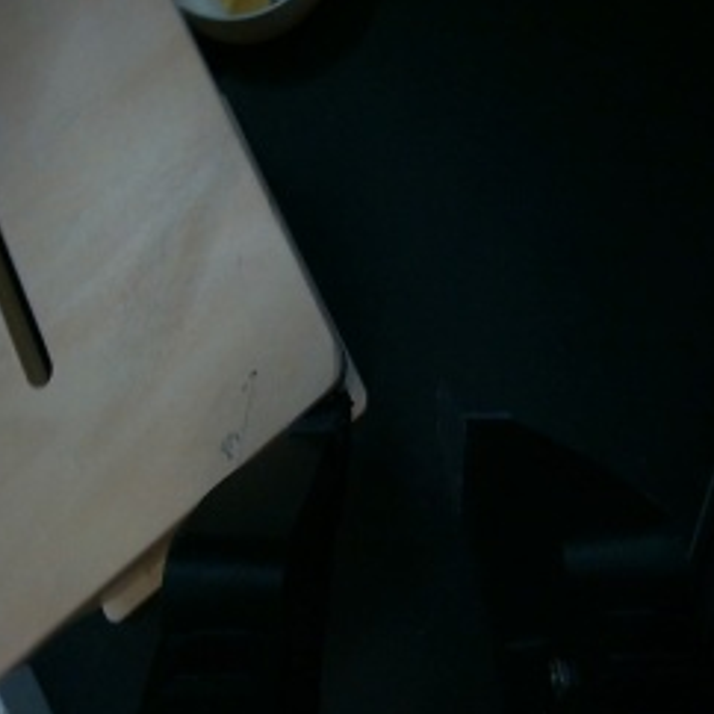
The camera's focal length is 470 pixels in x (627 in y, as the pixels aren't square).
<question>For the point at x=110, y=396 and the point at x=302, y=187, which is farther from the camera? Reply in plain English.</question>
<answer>That's the point at x=302, y=187.</answer>
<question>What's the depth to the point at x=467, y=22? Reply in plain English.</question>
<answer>That's 23.5 cm.</answer>
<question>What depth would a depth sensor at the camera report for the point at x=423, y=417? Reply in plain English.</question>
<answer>Close to 21.9 cm.</answer>
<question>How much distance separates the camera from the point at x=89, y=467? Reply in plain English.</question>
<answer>Close to 12.5 cm.</answer>
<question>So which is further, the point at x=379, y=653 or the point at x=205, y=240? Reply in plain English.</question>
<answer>The point at x=379, y=653 sits farther back.</answer>
